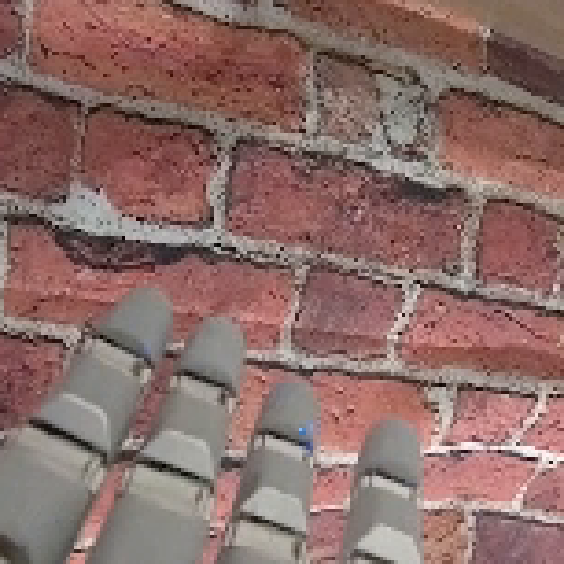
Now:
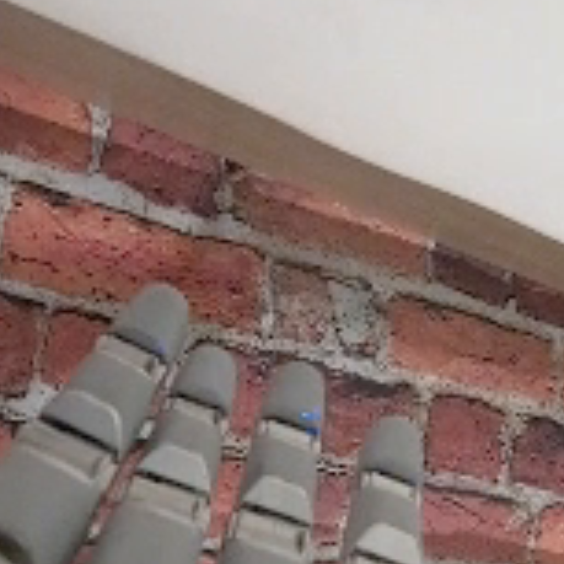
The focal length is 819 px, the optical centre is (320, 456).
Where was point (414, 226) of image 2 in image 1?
[468, 10]
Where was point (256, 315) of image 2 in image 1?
[299, 111]
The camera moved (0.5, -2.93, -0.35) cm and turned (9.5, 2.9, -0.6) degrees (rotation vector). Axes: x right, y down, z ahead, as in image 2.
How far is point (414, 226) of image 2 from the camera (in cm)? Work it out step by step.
Same point in image 1: (468, 10)
Lens distortion: small, but non-square pixels can throw off triangulation
Estimated depth ≈ 65.2 cm
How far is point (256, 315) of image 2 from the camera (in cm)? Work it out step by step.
Same point in image 1: (299, 111)
Lens distortion: small, but non-square pixels can throw off triangulation
Estimated depth ≈ 61.3 cm
